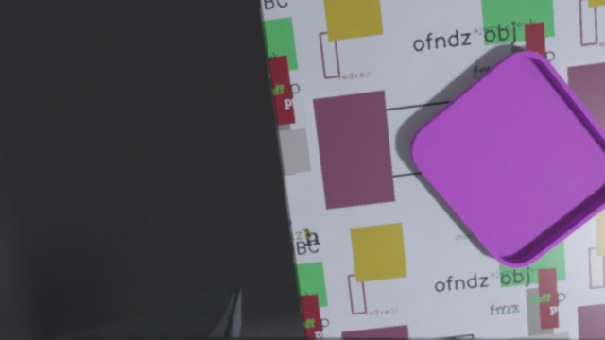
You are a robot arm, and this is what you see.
Prompt: So is the tray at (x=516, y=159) left of the fingers, or right of them?
Response: right

Prompt: lateral offset of the surface at (x=475, y=31) from the end effector's fingertips. Use cm.
Response: 9.7cm to the right

Prompt: The surface at (x=533, y=19): does the gripper go up or down in its camera picture to point straight at it?
Response: up

Prompt: left/right distance from the fingertips to the surface at (x=533, y=19)
Use cm.
Response: 13.9cm to the right

Prompt: Is the surface at (x=443, y=319) within a radius of 80cm around the gripper fingertips?
Response: yes

